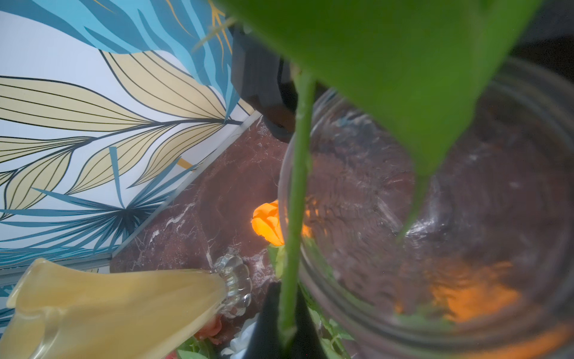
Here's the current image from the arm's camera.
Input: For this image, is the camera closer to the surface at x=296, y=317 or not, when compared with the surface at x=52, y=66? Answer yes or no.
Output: Yes.
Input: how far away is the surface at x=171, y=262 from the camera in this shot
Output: That's 17.8 inches.
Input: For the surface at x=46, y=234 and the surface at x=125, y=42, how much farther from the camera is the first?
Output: Estimated 8.8 inches.
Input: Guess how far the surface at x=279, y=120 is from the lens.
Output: 5.9 inches, roughly.
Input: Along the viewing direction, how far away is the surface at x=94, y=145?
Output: About 12.8 inches from the camera.
